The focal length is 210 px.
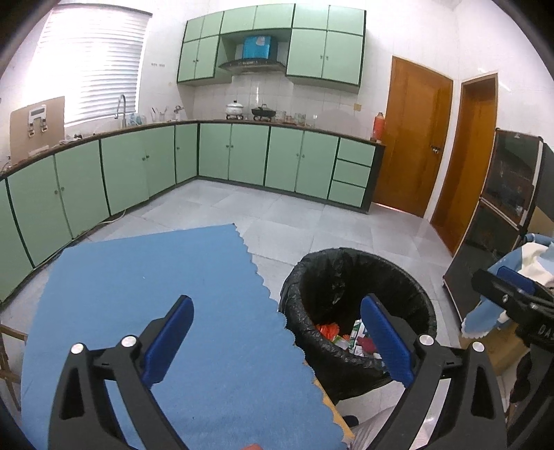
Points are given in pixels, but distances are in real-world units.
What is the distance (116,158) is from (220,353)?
1.74 m

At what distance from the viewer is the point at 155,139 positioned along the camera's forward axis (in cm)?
160.8

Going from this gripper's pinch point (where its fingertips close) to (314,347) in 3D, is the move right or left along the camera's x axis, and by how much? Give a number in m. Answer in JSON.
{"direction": "right", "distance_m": 0.059}

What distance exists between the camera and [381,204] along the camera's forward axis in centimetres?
242.7

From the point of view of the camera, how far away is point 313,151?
194.4 cm

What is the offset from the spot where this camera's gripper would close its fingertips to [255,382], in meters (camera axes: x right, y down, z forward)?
(-0.029, 0.164, 0.108)

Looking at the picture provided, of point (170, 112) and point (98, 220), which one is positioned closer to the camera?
point (98, 220)

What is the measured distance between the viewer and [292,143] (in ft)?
6.46

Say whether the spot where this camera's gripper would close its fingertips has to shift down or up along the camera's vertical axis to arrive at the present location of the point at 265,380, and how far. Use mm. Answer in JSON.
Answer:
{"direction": "down", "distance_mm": 162}

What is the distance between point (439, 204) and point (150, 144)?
3.18 metres

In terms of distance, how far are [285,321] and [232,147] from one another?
2.20 meters

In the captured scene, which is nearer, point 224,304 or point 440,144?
point 224,304

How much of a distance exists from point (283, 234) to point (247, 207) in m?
0.51

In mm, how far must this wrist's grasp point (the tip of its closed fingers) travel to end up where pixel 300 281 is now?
294

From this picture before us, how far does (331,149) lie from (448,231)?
1637mm

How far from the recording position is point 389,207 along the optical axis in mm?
2411

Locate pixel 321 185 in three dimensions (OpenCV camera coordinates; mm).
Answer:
(445, -510, 2088)

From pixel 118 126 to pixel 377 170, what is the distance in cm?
259.1

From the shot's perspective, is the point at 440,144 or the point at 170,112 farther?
the point at 170,112

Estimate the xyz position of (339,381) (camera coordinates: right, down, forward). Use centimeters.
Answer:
(10.5, 24.4, 28.3)

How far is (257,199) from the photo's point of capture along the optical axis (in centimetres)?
209.2

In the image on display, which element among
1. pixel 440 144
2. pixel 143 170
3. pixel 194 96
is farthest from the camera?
pixel 194 96

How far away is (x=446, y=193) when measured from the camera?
189.8cm

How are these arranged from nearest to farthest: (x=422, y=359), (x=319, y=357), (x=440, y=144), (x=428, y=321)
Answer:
1. (x=422, y=359)
2. (x=319, y=357)
3. (x=428, y=321)
4. (x=440, y=144)

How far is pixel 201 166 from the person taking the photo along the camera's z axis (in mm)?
2383

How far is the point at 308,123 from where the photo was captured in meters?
2.24

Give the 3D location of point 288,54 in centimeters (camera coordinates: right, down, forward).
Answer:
(11.2, -184.5, 157.3)
